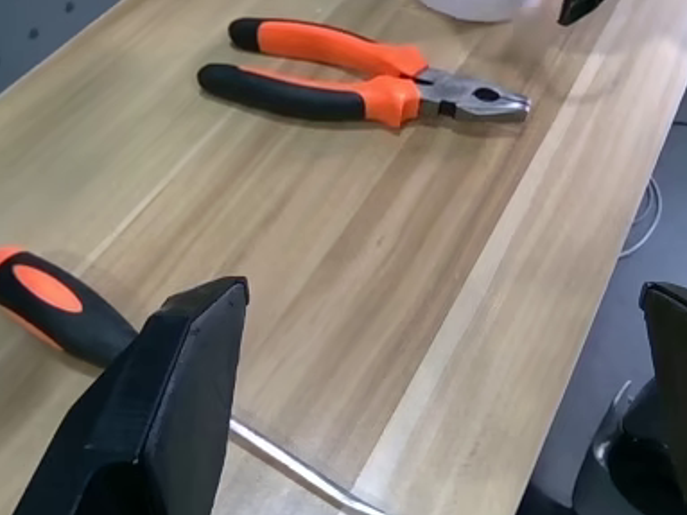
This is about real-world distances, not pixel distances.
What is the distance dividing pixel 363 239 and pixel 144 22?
0.589ft

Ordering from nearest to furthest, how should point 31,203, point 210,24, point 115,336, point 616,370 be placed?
point 115,336, point 31,203, point 210,24, point 616,370

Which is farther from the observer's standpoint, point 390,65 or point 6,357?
point 390,65

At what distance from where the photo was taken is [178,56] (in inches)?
14.45

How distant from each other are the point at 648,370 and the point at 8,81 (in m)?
0.85

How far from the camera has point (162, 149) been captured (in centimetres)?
33.1

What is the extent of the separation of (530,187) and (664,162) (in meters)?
0.96

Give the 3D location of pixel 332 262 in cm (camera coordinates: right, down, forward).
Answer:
(-0.4, 0.2, 29.6)

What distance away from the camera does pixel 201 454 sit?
104mm

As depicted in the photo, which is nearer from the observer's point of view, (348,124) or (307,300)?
(307,300)

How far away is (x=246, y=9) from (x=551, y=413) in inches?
10.50

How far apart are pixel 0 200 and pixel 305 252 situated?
0.13 metres

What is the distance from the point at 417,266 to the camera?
0.29m

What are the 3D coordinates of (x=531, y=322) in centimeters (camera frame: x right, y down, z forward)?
(7.5, 2.6, 28.0)

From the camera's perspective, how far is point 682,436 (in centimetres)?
10.3

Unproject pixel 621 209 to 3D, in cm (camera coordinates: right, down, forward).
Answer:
(12.6, -2.2, 31.5)

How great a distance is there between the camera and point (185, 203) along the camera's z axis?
313 mm

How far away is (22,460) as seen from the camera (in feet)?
0.81

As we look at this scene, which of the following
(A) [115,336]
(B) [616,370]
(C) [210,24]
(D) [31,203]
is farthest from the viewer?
(B) [616,370]

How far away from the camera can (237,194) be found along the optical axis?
317mm

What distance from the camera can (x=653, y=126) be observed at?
348mm

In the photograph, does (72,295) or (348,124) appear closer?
(72,295)

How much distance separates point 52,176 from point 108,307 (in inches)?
3.42
